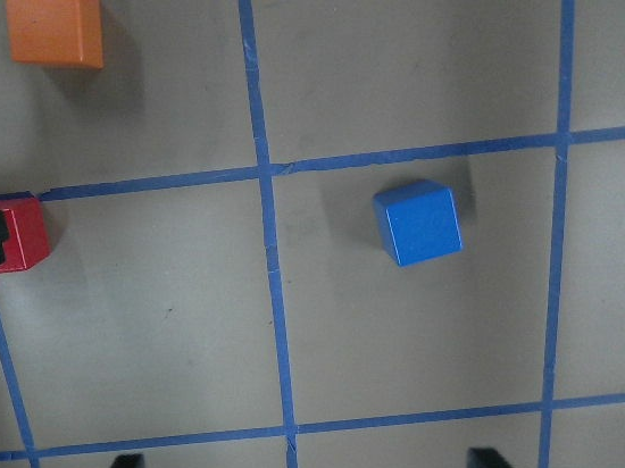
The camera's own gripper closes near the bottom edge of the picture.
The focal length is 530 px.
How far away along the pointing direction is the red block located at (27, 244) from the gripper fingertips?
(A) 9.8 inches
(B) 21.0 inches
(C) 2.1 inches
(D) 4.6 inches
A
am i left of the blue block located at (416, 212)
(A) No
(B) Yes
B
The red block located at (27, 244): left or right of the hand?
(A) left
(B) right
A
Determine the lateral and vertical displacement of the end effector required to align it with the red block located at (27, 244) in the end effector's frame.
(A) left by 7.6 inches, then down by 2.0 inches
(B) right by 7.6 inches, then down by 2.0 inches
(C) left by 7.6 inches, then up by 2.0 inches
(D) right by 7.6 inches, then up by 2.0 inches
C
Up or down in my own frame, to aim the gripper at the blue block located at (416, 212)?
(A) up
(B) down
A
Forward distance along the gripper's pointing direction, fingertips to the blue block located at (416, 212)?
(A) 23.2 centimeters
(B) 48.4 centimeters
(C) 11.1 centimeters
A
